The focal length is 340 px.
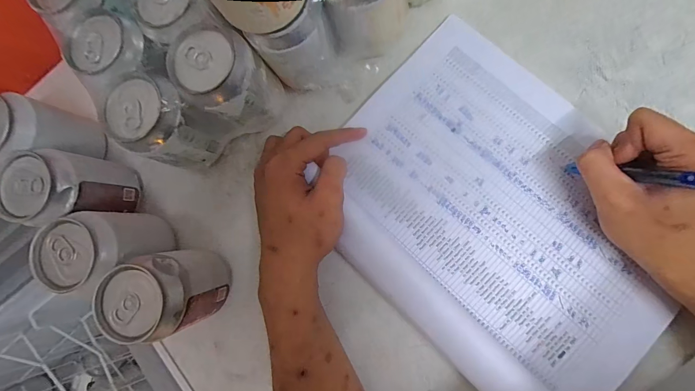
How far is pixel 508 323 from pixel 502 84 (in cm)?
20.2

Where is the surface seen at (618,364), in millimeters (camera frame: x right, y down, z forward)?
(207, 129, 259)

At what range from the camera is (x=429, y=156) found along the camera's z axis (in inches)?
11.67

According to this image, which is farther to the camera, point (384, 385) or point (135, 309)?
point (384, 385)

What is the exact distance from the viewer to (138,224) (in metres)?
0.301

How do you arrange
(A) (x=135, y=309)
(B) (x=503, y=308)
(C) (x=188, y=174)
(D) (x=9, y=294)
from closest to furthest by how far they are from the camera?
1. (A) (x=135, y=309)
2. (B) (x=503, y=308)
3. (C) (x=188, y=174)
4. (D) (x=9, y=294)

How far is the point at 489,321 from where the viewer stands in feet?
0.900

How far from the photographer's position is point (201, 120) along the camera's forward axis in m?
0.285

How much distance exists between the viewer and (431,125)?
300 mm

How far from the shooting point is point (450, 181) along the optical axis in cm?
29.1

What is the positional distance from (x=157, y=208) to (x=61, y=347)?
58.9 cm

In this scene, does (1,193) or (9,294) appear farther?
(9,294)

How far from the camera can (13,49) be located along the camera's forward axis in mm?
422

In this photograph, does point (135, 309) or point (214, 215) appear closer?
point (135, 309)

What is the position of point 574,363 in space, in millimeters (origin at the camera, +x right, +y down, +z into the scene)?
(175, 130, 262)

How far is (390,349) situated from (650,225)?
0.702 ft

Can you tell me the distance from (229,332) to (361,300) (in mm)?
134

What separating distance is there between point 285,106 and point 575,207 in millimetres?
271

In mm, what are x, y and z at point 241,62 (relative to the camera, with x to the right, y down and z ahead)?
(-79, -99, 252)

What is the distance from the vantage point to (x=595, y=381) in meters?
0.259

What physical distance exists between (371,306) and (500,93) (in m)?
0.221

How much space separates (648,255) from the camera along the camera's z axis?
23.5 centimetres

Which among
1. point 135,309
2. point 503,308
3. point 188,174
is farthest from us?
point 188,174
